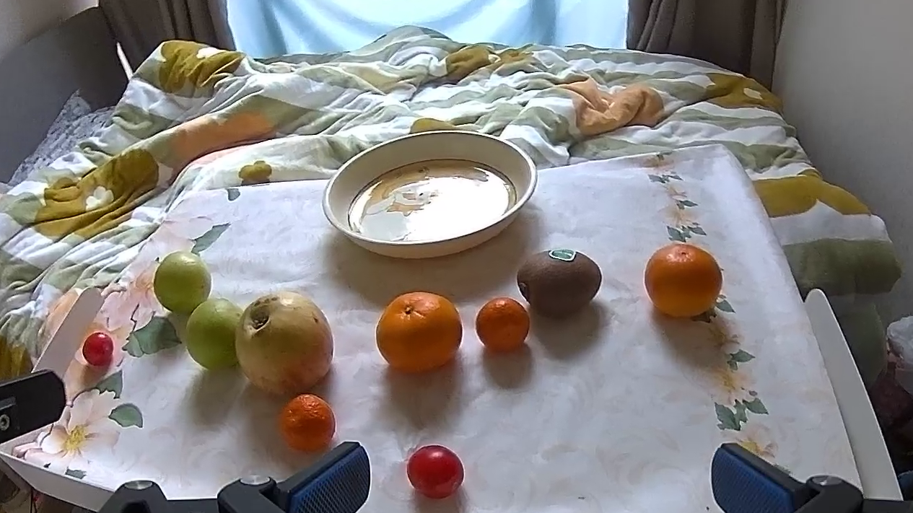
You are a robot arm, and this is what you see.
The red cherry tomato at (434, 470) is roughly 32 mm across.
The top orange at (683, 275) is roughly 57 mm across.
Of the red cherry tomato at (434, 470) and the top orange at (683, 275), the camera is farther from the top orange.
The camera is separated from the bowl at (430, 194) by 502 mm.
